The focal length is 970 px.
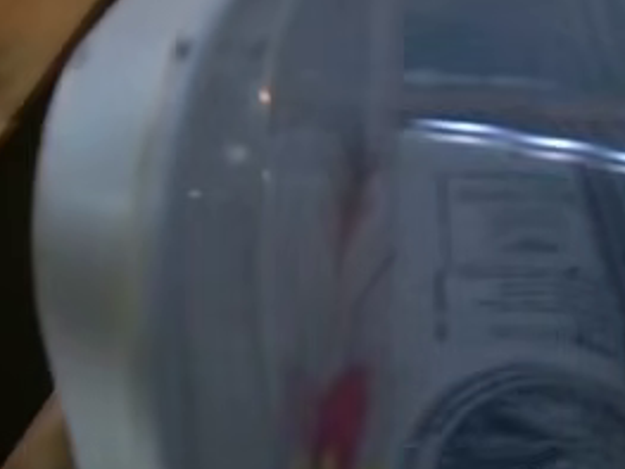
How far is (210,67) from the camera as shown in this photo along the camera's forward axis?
0.059 metres

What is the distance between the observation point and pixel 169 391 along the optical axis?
0.056m

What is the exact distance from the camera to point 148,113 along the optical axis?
5.6 centimetres

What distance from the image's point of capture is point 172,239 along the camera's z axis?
5.6cm

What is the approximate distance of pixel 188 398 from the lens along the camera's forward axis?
5.7 centimetres

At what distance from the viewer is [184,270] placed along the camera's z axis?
56 mm

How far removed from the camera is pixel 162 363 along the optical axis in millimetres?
56

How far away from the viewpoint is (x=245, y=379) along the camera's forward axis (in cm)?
6.0
